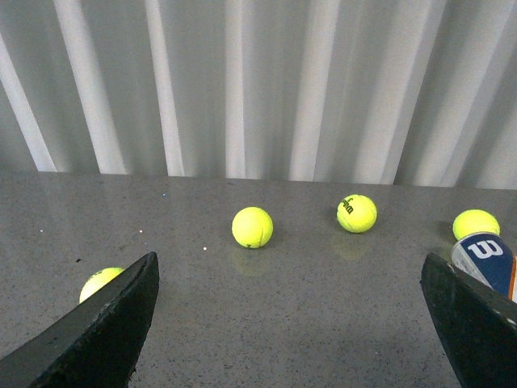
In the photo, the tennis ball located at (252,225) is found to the left of the gripper.
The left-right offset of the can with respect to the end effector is 279 millimetres right.
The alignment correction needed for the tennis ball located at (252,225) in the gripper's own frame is 17 millimetres left and 221 millimetres down.
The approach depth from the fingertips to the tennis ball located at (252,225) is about 341 millimetres.
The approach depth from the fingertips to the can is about 242 millimetres.
